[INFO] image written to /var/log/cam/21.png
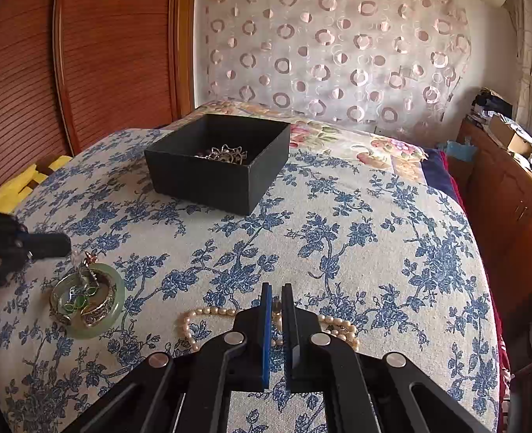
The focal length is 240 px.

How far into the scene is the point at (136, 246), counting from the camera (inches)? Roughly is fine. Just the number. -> 8
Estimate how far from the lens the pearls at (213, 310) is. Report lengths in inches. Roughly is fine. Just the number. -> 6
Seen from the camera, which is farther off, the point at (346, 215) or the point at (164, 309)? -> point at (346, 215)
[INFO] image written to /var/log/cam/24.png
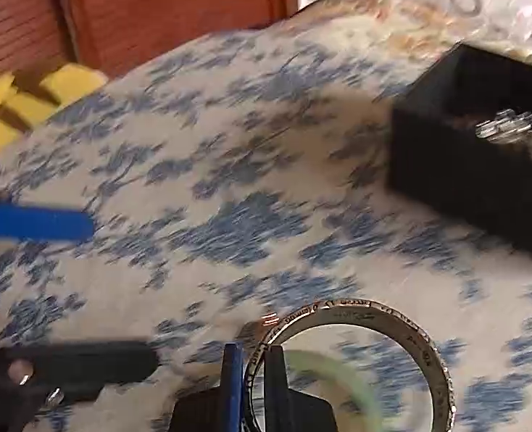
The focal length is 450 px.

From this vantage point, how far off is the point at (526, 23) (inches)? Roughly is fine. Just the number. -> 64
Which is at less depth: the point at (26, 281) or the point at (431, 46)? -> point at (26, 281)
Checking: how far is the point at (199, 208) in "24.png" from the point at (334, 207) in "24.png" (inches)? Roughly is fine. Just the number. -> 3
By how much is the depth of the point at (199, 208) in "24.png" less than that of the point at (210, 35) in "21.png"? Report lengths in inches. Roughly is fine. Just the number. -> 59
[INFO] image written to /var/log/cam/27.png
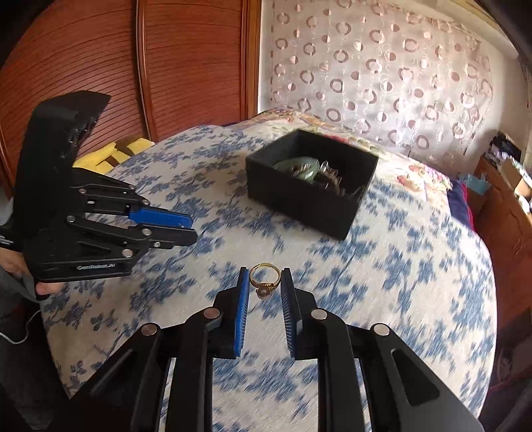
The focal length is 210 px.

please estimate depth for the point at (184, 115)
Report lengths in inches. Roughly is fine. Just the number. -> 36
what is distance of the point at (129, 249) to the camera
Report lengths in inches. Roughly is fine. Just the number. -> 4
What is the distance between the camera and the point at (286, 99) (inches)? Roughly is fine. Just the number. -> 76
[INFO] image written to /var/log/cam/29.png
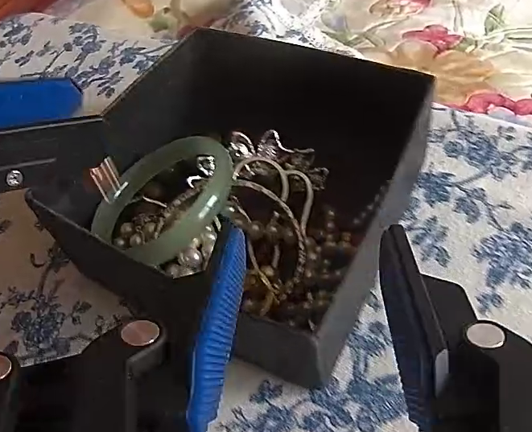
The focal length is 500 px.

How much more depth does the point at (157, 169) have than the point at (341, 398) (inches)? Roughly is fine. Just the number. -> 2
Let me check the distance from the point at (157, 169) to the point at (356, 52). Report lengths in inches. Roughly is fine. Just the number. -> 24
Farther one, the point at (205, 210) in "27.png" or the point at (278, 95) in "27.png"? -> point at (278, 95) in "27.png"
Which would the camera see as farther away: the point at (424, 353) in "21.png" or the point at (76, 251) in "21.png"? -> point at (76, 251) in "21.png"
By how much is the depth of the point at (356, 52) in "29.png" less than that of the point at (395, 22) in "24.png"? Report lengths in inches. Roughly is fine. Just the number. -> 19
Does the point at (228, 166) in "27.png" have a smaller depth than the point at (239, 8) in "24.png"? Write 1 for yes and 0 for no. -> 1
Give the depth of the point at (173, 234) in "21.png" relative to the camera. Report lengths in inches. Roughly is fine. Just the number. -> 9
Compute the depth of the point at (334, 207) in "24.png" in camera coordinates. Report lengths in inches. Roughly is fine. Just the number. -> 10
